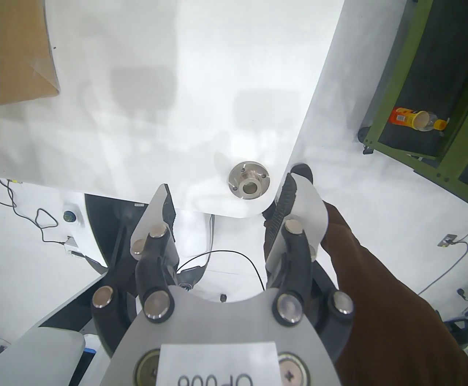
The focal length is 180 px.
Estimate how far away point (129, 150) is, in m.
0.229
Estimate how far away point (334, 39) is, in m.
0.652
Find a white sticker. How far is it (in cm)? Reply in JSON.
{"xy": [219, 361], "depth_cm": 4.3}
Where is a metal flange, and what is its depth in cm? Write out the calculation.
Position in the image: (249, 180)
Endpoints: (227, 180), (270, 180)
Span in the image = 270 - 227 = 43 px
True span ≈ 5.7 cm
Depth = focal length · true span / span in the image = 180 · 5.7 / 43 = 23.9 cm
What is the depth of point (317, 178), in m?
0.929
